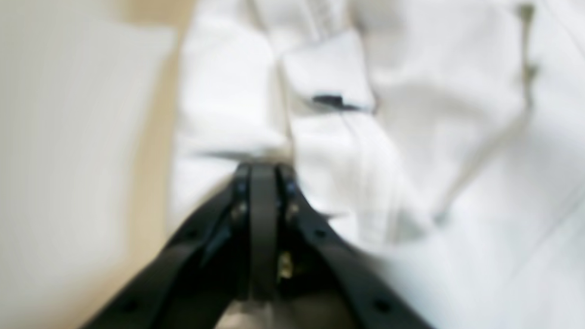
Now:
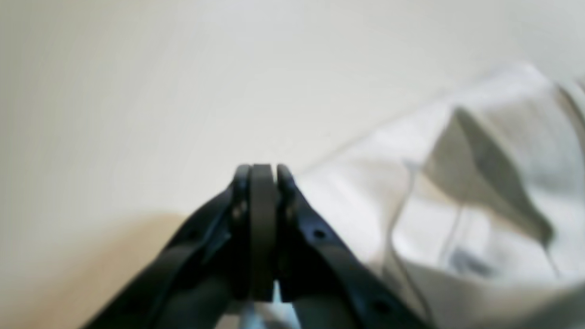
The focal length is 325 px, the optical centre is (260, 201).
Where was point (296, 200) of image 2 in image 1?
on the gripper
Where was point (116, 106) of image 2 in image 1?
out of view
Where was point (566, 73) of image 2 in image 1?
out of view
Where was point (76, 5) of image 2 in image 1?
out of view
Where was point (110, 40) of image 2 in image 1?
out of view
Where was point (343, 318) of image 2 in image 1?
on the gripper
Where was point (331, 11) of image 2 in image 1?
out of view
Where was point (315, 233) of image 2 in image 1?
on the gripper
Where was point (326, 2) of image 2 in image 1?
out of view
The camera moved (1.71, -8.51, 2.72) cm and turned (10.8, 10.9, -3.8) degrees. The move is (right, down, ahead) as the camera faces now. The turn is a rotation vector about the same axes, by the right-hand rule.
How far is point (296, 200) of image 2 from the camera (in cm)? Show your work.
Match in image 1: it moves with the camera, so can't triangulate
Depth ≈ 10.2 cm
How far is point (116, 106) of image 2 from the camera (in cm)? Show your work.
Match in image 1: out of view, so can't triangulate
Depth ≈ 15.3 cm
